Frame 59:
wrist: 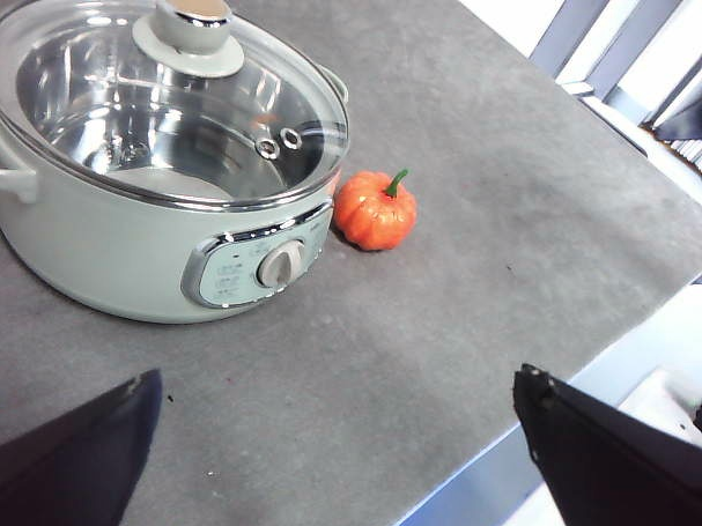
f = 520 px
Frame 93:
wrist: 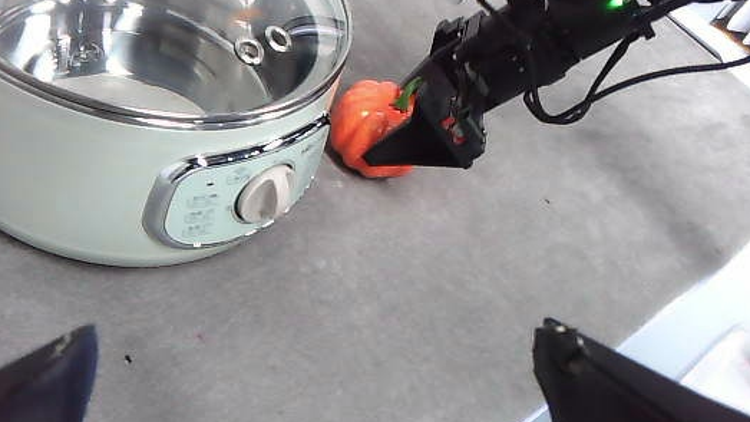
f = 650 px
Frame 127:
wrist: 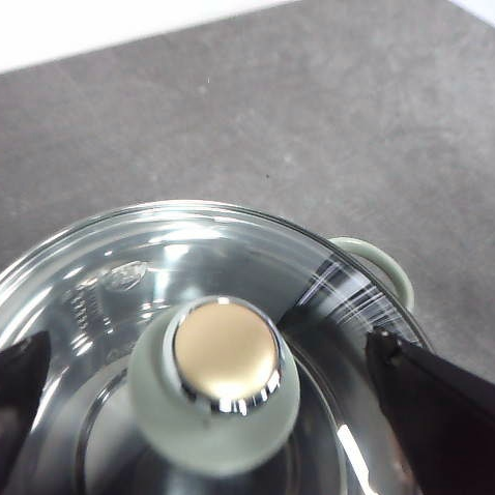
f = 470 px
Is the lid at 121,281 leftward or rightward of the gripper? Left
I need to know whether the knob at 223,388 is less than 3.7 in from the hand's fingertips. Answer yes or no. Yes
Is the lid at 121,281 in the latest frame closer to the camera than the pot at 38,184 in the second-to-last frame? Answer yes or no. Yes
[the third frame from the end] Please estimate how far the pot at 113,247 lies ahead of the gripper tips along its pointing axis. 7.7 in
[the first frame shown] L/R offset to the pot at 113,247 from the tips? 5.5 in to the left
